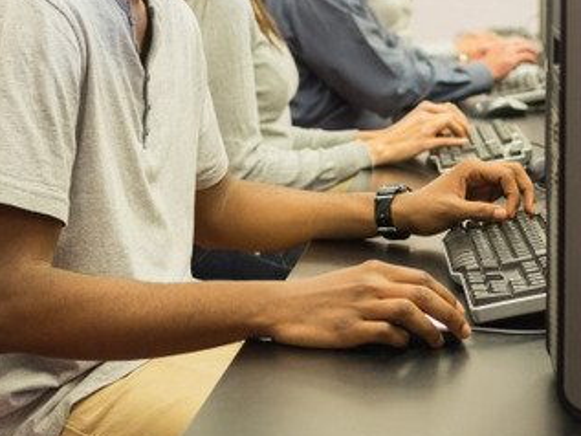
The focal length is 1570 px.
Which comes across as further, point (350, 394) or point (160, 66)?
point (160, 66)

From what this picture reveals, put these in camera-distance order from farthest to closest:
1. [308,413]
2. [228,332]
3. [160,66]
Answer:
[160,66] → [228,332] → [308,413]

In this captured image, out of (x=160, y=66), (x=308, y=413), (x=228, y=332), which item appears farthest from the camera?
(x=160, y=66)

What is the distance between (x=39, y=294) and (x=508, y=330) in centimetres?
40

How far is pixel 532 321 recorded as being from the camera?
1.34 metres

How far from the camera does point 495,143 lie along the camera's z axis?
2389 millimetres

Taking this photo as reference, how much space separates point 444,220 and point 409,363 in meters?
0.43

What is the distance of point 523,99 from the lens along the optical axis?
10.4 feet

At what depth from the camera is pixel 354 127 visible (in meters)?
3.37

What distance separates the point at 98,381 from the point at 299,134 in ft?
4.37

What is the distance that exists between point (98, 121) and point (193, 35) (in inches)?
12.3

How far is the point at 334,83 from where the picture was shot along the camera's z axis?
3268mm

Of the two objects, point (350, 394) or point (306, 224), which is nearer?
point (350, 394)

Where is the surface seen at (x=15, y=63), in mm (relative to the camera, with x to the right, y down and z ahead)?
(-239, -135, 1388)

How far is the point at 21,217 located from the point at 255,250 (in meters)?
0.50

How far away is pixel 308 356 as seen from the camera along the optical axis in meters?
1.27

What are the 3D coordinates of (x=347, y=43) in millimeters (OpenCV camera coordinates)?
(117, -361, 3230)

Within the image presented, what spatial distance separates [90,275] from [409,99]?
187 centimetres

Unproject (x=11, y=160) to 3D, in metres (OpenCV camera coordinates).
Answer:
(-0.24, -0.05, 1.36)

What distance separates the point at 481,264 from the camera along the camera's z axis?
149 centimetres

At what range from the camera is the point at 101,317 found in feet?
4.48

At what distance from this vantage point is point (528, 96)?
3.19 meters
